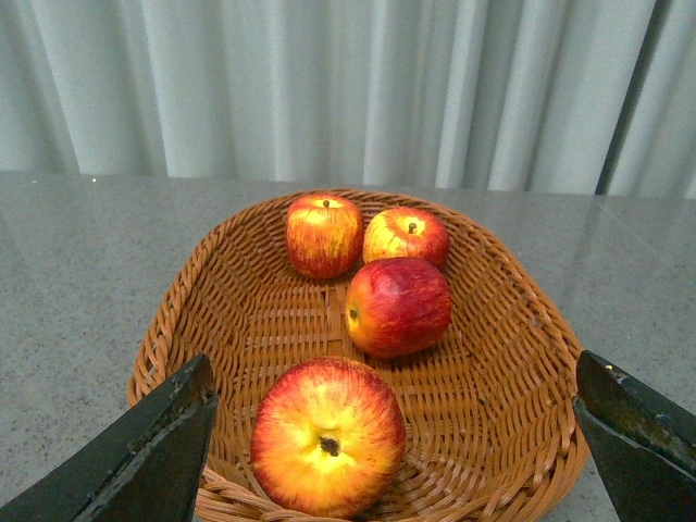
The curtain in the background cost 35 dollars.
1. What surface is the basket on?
It is on a grey, speckled surface.
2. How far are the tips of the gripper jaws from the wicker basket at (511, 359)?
19.7 cm
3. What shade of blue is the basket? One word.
Brown
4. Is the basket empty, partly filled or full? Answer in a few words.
Partly filled
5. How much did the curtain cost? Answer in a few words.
35 dollars
